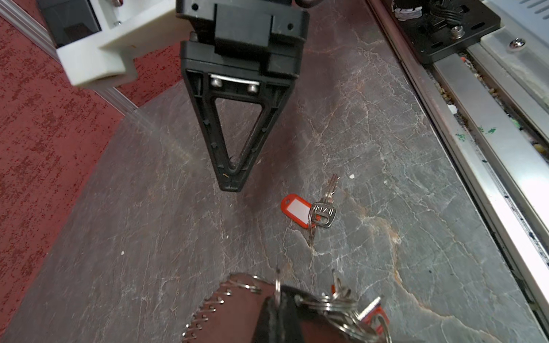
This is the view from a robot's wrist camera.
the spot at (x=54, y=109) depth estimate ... 62.5 cm.
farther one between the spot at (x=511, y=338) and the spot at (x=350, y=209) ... The spot at (x=350, y=209).
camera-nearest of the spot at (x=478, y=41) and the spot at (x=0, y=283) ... The spot at (x=478, y=41).
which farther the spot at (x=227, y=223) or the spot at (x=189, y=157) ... The spot at (x=189, y=157).
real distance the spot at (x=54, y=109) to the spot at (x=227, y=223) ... 63.6 cm.
